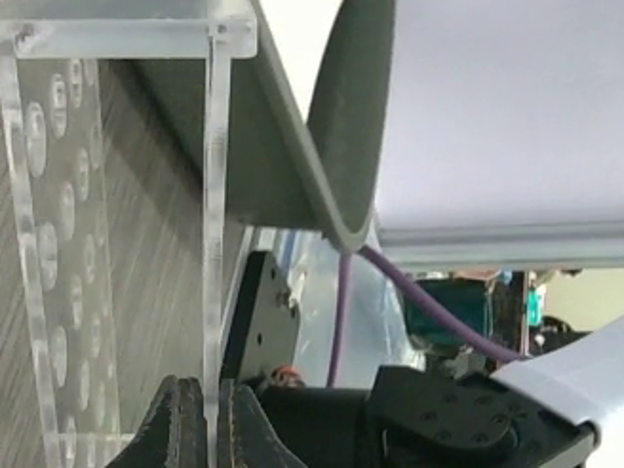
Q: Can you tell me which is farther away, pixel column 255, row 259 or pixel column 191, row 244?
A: pixel column 255, row 259
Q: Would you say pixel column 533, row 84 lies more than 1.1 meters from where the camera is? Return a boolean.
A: false
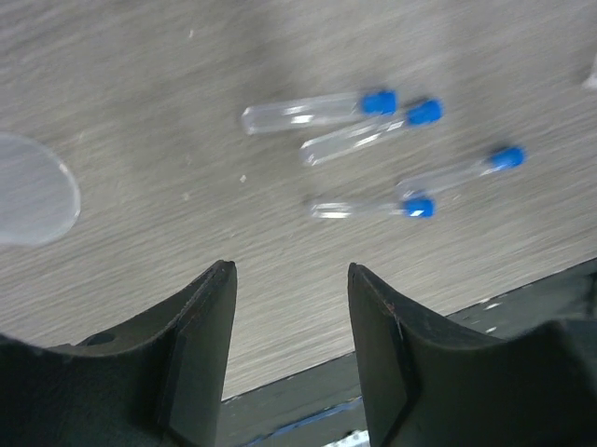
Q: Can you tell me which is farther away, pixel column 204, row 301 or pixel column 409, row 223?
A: pixel column 409, row 223
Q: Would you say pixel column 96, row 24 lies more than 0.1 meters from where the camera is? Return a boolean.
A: true
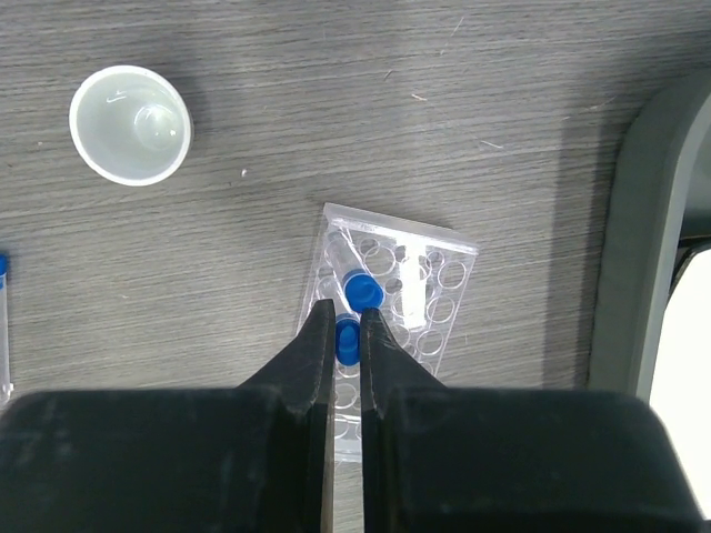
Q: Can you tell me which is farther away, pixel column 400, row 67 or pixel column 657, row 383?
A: pixel column 657, row 383
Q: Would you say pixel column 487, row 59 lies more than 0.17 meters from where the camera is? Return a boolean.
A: true
